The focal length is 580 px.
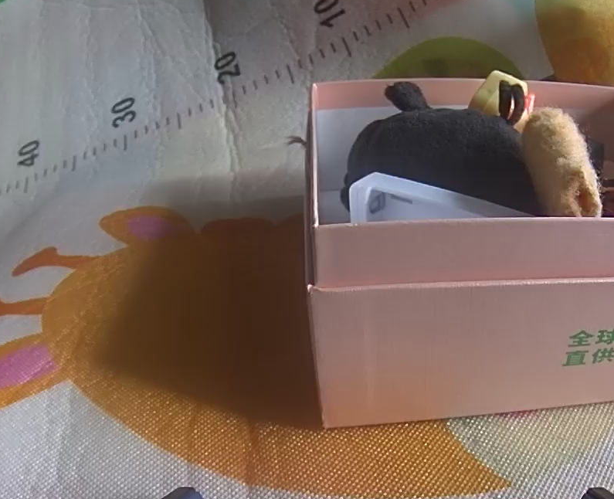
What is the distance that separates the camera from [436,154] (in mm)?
220

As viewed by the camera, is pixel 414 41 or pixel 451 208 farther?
pixel 414 41

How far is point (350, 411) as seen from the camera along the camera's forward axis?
170 mm

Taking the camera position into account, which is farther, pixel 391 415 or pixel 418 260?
pixel 391 415

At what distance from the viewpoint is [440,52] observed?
0.407 meters

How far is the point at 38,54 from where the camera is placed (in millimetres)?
552

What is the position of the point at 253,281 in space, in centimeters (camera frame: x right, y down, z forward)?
(-2.4, 1.4, 25.8)

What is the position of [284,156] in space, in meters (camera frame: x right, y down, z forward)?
(-0.017, -0.067, 0.415)

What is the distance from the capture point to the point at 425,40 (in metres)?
0.412

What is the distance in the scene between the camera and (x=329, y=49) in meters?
0.450

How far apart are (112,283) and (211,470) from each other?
4.78 inches

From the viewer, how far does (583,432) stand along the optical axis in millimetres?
162

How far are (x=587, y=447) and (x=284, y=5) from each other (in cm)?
43.1

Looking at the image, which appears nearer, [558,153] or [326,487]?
[326,487]

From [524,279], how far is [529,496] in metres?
0.062

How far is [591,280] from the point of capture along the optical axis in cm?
14.8

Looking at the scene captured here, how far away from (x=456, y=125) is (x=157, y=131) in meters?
0.317

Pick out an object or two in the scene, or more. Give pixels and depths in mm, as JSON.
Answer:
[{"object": "white flat case", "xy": [409, 198], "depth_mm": 208}, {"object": "pink cardboard box", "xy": [572, 341], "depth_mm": 157}, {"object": "black plush toy", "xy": [434, 150], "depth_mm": 221}]
